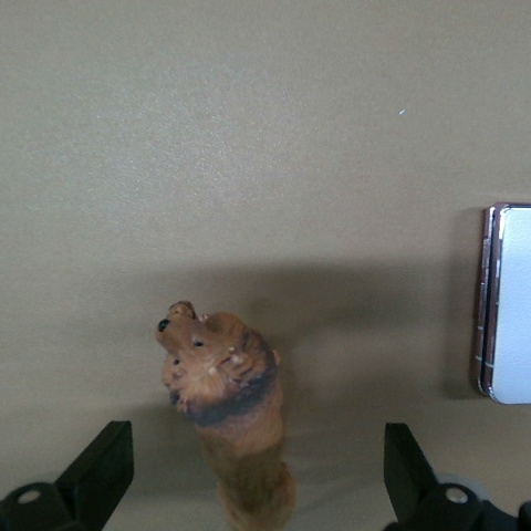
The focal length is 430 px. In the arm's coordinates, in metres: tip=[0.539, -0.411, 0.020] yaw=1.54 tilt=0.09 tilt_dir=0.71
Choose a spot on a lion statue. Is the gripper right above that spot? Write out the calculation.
Lion statue: pixel (226, 415)
Where the gripper would land: (259, 432)
Error right in the image ~ -0.010 m
Error up in the image ~ 0.027 m
Image right, in the arm's axes = (cos(yaw), sin(yaw)) = (cos(1.54), sin(1.54)) = (0.031, 1.000)
Image up, in the arm's axes = (-sin(yaw), cos(yaw)) = (-1.000, 0.031)
Move = error right * image right + error up * image up = -0.010 * (0.031, 1.000) + 0.027 * (-1.000, 0.031) = (-0.027, -0.009) m
Target = tip + move = (0.539, -0.411) + (-0.027, -0.009) = (0.512, -0.420) m
Distance to move = sqrt((-0.027)**2 + (-0.009)**2) = 0.028 m
Lined up (within 0.02 m)? 0.028 >= 0.02, so no
